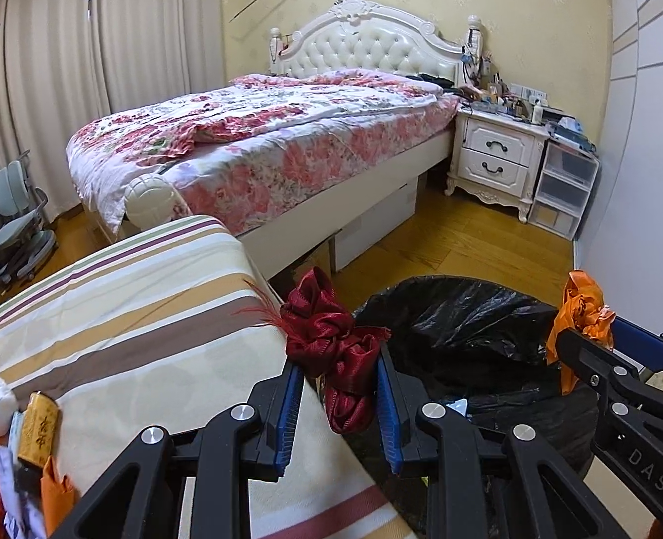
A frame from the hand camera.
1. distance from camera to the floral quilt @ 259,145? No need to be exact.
The depth is 62 cm.
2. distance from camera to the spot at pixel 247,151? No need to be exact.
The depth is 60 cm.
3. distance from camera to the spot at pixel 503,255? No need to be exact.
The depth is 127 cm.
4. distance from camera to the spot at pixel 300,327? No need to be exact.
The depth is 12 cm.
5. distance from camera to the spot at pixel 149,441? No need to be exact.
The depth is 6 cm.
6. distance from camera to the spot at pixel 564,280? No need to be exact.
The depth is 111 cm.
